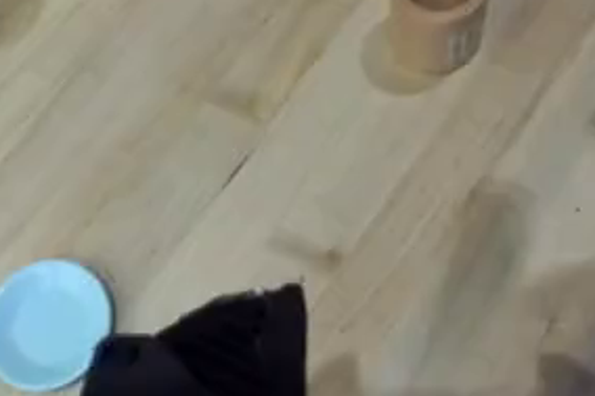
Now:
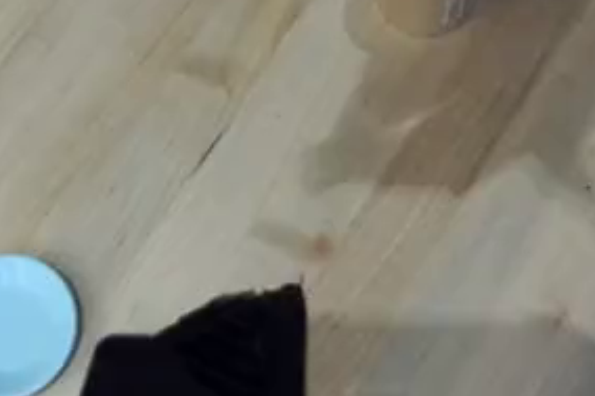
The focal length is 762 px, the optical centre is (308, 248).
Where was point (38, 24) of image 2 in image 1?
[90, 61]
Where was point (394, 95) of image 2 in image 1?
[403, 125]
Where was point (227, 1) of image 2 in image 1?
[256, 42]
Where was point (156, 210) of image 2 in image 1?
[186, 223]
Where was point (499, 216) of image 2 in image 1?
[496, 234]
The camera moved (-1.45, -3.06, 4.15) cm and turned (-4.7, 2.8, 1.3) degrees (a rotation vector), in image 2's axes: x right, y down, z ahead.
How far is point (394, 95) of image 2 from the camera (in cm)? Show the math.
Same point in image 1: (403, 125)
Lens distortion: small
Without the rotation = (403, 125) rotated by (4.7, -2.8, -1.3) degrees = (363, 59)
Disparity in y = 59 - 95 = -36 px
Pixels from centre = 59 - 248 = -189 px
Depth = (focal length × move down - pixels from centre × move ahead) / disparity = (762 × (-3.06) - (-189) × 4.15) / (-36) = (-2331.72 - (-784.35)) / (-36) = -1547.37 / (-36) = 43.0 cm
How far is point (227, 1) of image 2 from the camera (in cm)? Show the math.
Same point in image 1: (256, 42)
Lens distortion: small
Without the rotation = (256, 42) rotated by (4.7, -2.8, -1.3) degrees = (211, -26)
Disparity in y = -26 - 1 = -27 px
Pixels from centre = -26 - 248 = -274 px
Depth = (focal length × move down - pixels from centre × move ahead) / disparity = (762 × (-3.06) - (-274) × 4.15) / (-27) = (-2331.72 - (-1137.1)) / (-27) = -1194.62 / (-27) = 44.2 cm
